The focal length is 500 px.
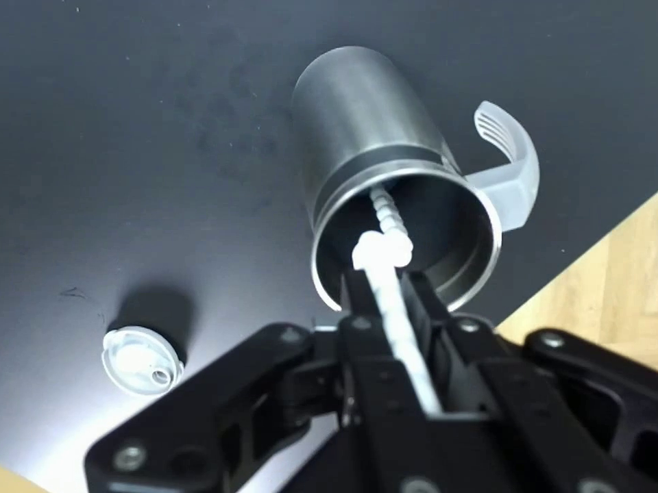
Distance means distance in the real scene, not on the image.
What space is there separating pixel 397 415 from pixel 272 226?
401 mm

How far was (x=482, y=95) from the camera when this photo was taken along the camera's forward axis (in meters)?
0.423

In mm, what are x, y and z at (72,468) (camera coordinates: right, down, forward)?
(-338, 293, 643)

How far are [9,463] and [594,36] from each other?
0.813m

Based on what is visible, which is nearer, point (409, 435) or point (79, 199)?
point (409, 435)

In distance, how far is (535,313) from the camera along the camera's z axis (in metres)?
1.382

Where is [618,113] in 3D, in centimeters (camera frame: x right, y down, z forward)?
(23.4, -10.8, 42.6)

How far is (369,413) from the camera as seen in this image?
8.8cm

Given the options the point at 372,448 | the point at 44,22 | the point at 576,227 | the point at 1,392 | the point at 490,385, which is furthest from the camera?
the point at 1,392

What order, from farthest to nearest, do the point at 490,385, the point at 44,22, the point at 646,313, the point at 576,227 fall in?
the point at 646,313 → the point at 576,227 → the point at 44,22 → the point at 490,385

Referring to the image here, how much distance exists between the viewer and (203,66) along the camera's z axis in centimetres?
41.8

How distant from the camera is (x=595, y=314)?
137.8 cm

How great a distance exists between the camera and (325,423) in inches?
22.83

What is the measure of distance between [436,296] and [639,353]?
1540 millimetres

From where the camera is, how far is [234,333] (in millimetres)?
536

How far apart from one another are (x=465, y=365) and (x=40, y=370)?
1.976 feet

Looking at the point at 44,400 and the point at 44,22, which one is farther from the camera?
the point at 44,400

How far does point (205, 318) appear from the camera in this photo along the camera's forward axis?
530mm

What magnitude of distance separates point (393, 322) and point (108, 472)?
90 mm

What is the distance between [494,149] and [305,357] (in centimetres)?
37.2

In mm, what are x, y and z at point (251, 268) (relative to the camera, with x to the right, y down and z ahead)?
(-78, 22, 501)

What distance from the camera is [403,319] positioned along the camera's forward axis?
14.9cm

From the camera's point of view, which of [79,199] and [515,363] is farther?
[79,199]
